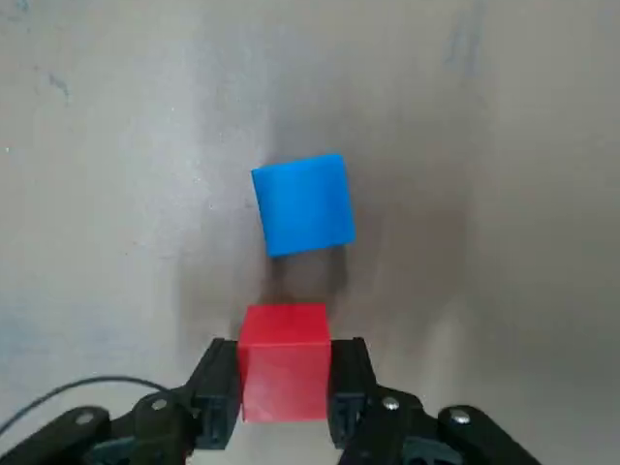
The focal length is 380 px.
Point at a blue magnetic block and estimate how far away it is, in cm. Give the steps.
Position in the image: (304, 202)
Edge pixels: (296, 161), (313, 249)
Apparent size = √((313 − 296)² + (249 − 161)²) = 90 px
Physical size ≈ 3.4 cm
Distance from the camera = focal length × physical size ÷ apparent size = 380 × 3.4 ÷ 90 = 14.4 cm
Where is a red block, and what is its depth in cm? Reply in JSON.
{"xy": [285, 341], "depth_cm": 13.0}
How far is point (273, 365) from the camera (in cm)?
13.0
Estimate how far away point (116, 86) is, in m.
0.163
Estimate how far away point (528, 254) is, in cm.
19.0
